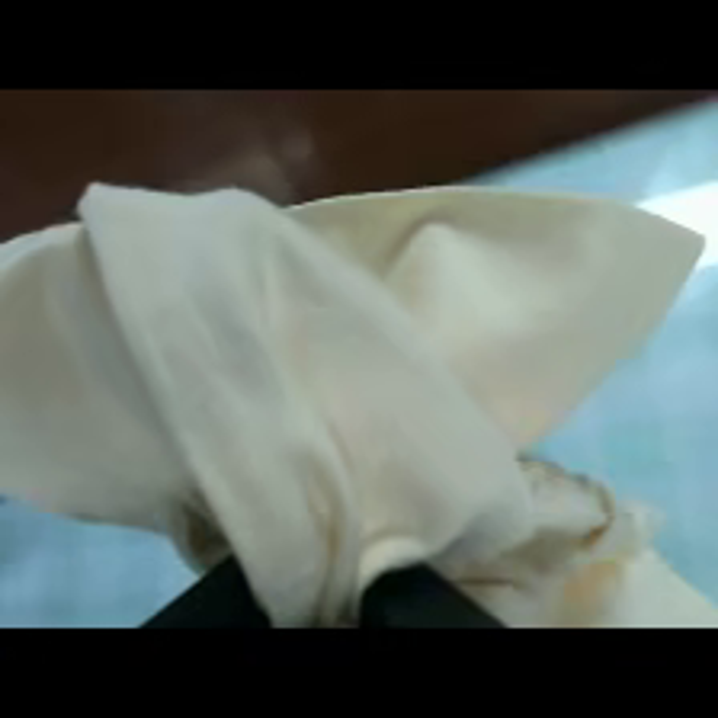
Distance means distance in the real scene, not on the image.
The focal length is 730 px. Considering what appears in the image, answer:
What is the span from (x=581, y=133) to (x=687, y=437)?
284mm

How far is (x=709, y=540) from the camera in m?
0.47

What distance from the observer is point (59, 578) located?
62.7 cm

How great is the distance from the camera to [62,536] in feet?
2.11

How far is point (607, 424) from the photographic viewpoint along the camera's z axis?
20.27 inches

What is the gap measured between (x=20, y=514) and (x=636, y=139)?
61.9 cm

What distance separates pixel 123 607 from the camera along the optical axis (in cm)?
60.1

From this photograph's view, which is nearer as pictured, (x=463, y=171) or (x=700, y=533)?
(x=700, y=533)

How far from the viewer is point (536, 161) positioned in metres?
0.63

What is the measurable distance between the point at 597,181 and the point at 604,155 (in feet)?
0.10

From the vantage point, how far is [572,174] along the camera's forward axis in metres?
0.61

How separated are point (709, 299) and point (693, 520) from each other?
156mm

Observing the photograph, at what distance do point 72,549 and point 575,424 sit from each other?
1.402 ft

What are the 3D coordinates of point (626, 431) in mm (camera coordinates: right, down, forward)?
(218, 22, 509)

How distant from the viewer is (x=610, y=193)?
59.1 centimetres

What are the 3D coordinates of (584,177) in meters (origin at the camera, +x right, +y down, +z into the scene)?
(0.223, -0.181, 0.601)

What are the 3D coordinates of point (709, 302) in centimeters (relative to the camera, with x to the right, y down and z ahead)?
(27.8, -6.7, 51.5)

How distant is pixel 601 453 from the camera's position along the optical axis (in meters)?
0.51
